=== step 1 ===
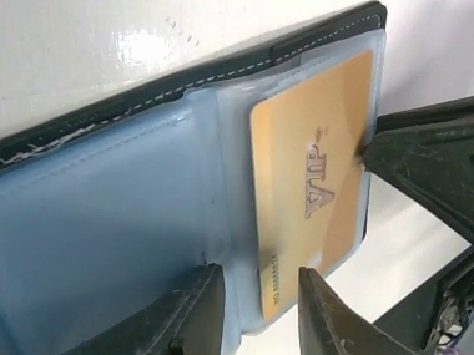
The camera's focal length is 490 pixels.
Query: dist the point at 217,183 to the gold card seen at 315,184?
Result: Estimated: 42 millimetres.
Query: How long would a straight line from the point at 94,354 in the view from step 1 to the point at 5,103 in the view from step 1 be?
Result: 51 millimetres or so.
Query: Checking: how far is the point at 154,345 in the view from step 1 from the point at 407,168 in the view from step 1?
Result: Roughly 114 millimetres.
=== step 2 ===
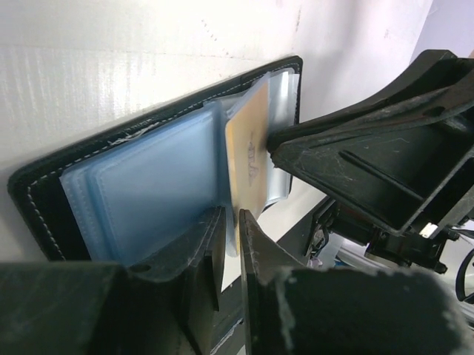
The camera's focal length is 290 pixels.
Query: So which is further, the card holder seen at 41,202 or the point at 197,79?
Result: The point at 197,79 lies farther out.
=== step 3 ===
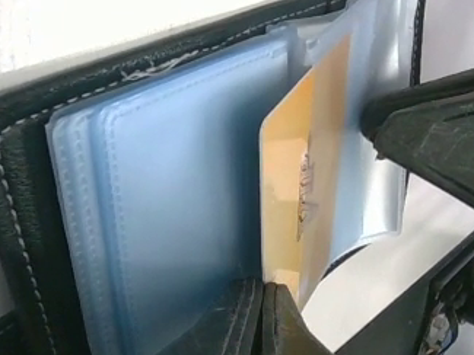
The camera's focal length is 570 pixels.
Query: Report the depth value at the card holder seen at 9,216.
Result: Depth: 97 millimetres.
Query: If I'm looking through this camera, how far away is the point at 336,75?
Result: Looks like 155 millimetres.
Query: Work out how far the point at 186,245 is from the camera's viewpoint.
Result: Around 129 millimetres.
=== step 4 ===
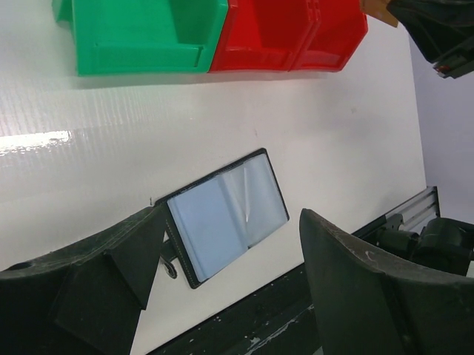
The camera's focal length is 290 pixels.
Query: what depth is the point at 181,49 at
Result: About 253 millimetres from the camera.
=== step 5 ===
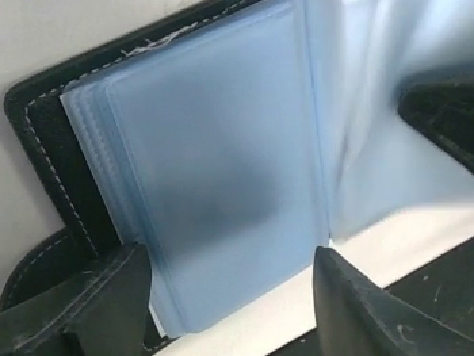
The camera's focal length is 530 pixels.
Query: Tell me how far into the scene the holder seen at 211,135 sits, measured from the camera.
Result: That's 144 millimetres.
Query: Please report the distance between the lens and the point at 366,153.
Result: Depth: 178 millimetres.
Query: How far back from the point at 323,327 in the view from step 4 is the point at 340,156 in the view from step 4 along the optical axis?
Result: The point at 340,156 in the view from step 4 is farther by 372 millimetres.
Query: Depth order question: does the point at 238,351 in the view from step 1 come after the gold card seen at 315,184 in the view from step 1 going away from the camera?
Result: yes
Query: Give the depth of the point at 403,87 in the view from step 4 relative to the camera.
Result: 631 millimetres.
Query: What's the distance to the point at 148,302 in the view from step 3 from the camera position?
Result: About 125 millimetres from the camera.
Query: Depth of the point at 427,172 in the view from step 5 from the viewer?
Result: Looks like 195 millimetres.
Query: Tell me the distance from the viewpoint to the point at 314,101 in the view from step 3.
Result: The camera is 146 millimetres from the point at 314,101 in the view from step 3.
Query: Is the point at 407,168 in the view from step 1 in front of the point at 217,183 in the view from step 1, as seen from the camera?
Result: no
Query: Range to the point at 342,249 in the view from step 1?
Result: Around 194 millimetres.
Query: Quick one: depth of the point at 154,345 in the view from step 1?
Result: About 83 millimetres from the camera.
